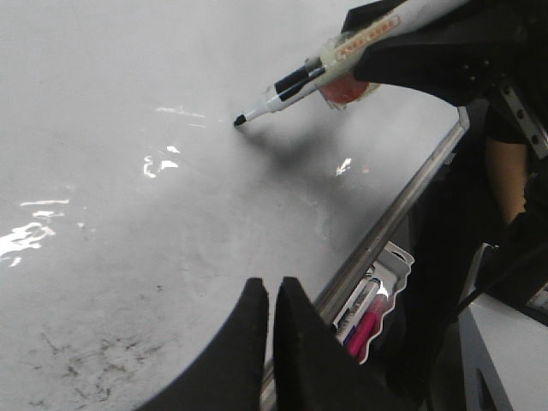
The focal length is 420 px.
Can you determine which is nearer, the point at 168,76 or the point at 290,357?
the point at 290,357

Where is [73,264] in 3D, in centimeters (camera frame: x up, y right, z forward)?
(-3.0, -8.0, 16.9)

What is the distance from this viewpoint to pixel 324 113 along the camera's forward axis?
0.327 meters

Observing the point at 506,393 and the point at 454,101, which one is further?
the point at 506,393

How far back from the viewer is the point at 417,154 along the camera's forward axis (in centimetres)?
45.7

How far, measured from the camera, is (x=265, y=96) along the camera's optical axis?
22.8 centimetres

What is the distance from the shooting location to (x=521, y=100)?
0.222 meters

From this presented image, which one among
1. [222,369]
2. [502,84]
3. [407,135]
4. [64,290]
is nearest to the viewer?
[222,369]

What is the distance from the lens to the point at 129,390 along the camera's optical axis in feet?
0.593

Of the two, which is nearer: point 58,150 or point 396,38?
point 58,150

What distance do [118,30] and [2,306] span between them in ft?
0.413

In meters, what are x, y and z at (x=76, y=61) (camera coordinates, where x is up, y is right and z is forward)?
(0.054, -0.084, 0.180)

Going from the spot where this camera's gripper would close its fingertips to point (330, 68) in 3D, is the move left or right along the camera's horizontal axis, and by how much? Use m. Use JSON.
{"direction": "right", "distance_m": 0.029}

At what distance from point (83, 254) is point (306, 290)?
0.152 m

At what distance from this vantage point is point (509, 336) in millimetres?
471

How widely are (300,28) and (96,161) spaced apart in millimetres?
192

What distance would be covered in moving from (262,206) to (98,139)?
0.351ft

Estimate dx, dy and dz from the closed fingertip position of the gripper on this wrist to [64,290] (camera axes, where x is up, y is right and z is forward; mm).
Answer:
(-7, -81, 50)

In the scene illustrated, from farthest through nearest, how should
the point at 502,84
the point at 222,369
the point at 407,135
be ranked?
1. the point at 407,135
2. the point at 502,84
3. the point at 222,369

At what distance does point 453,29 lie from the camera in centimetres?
20.6

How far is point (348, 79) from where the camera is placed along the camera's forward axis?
8.78 inches

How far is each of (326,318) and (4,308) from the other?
192 millimetres

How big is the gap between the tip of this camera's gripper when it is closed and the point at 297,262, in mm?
163

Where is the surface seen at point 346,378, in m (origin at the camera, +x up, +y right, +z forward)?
(-0.031, 0.012, 0.069)

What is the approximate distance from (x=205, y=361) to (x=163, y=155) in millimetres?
149

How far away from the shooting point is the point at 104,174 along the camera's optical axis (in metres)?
0.184

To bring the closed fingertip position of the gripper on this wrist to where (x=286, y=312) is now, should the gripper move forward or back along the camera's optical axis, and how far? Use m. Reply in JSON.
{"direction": "back", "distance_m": 0.024}
